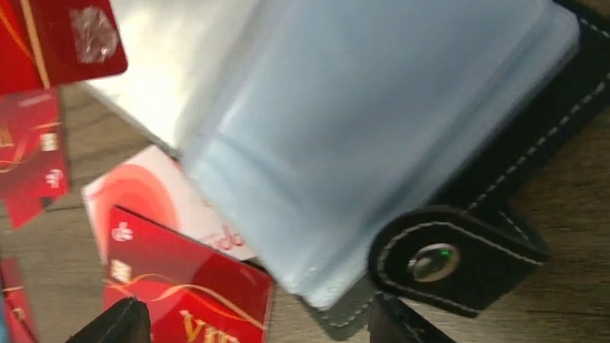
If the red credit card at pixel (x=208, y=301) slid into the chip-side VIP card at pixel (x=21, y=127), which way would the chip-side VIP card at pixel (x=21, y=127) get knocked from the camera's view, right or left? Left.
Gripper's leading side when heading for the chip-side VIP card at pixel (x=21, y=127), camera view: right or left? Left.
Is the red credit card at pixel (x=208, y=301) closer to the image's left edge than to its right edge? Yes.
